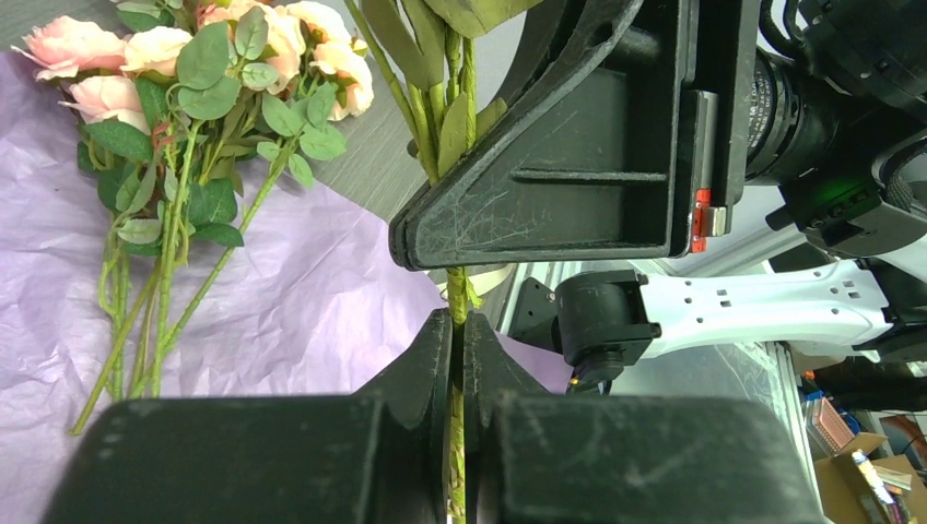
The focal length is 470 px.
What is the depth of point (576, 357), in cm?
39.7
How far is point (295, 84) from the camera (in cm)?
45.2
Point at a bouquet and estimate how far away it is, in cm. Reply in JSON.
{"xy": [201, 93], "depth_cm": 33.9}
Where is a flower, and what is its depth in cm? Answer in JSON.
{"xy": [104, 95], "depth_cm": 32.3}
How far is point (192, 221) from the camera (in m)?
0.342
